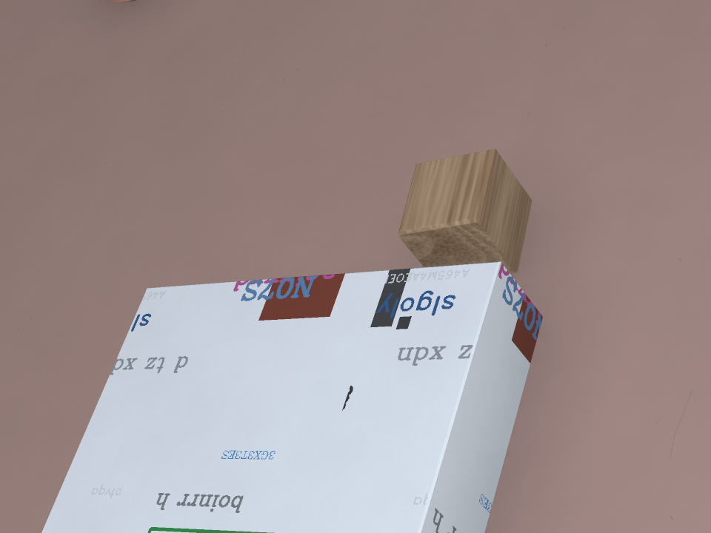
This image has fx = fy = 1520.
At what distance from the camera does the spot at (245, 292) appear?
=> 0.636 m
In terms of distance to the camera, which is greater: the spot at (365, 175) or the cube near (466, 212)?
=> the spot at (365, 175)
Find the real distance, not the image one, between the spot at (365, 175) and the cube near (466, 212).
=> 0.115 m
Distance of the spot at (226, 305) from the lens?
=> 0.637 m
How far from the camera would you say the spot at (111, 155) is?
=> 0.826 m
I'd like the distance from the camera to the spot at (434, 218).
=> 0.605 m
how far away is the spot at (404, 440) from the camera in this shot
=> 0.542 m
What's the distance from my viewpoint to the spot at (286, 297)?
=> 0.621 m
